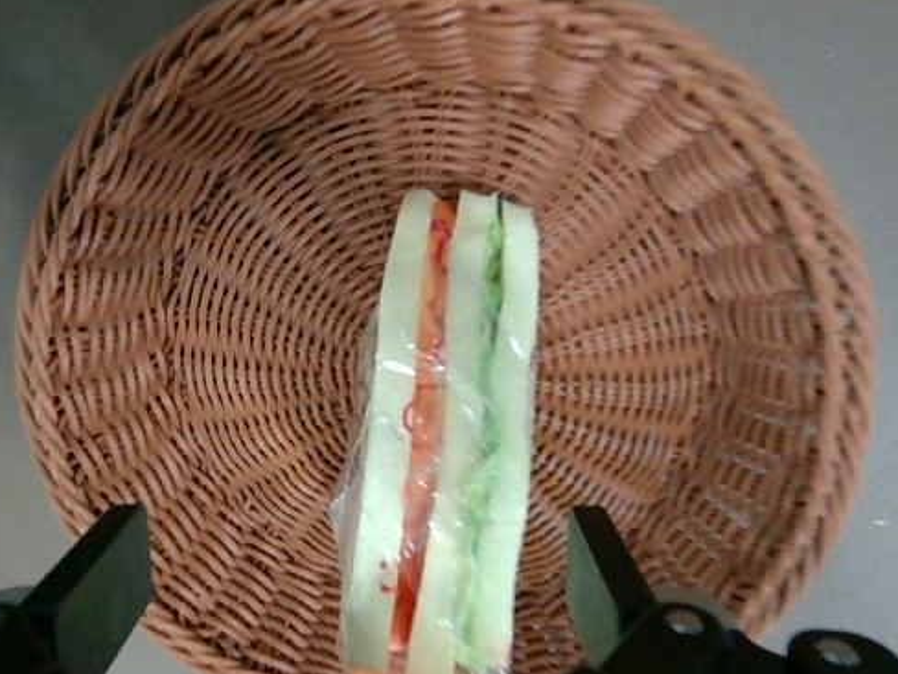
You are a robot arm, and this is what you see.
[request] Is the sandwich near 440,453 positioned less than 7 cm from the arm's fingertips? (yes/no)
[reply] yes
